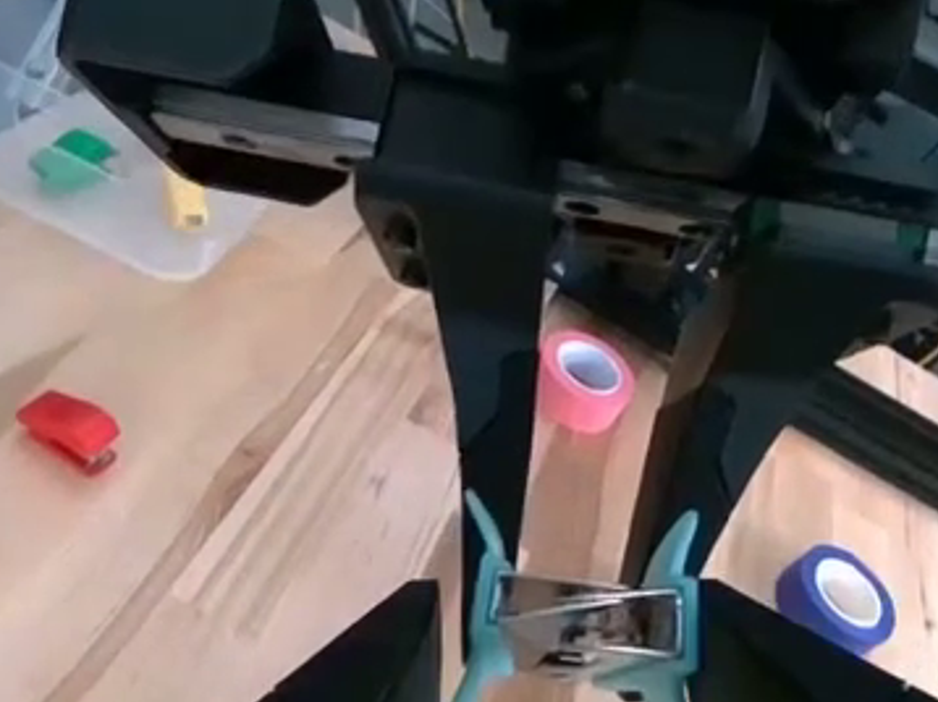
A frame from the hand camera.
- To get rid of the blue tape roll seen at (829, 593) with a single half-width crop, which side should I cut away, right or left?
- right
- Which side of the pink tape roll seen at (585, 391) would I tap, left or right as seen in the image, to move it farther from the blue tape roll seen at (829, 593)?
- right
